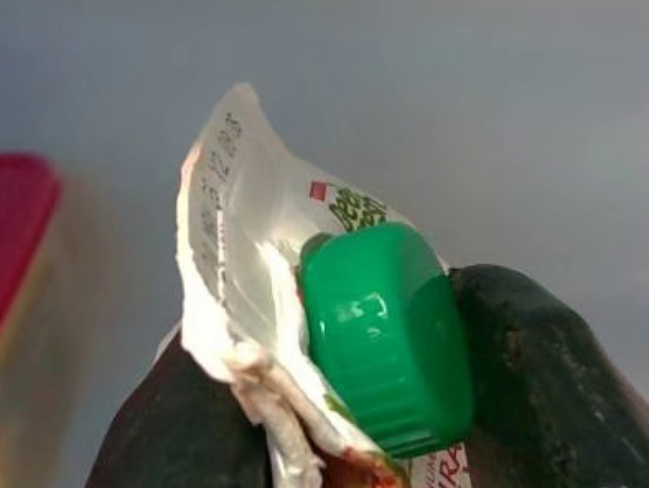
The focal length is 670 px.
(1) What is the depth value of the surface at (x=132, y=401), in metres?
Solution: 0.066 m, roughly.
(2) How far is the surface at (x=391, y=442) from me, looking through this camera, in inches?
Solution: That's 2.8 in.
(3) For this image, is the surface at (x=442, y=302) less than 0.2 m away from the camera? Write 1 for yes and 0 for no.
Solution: 1
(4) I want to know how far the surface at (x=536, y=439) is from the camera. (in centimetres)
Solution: Its depth is about 6.3 cm.
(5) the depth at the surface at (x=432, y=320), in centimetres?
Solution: Close to 7.6 cm.
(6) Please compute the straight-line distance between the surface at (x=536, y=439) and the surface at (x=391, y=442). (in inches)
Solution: My estimate is 0.6 in.
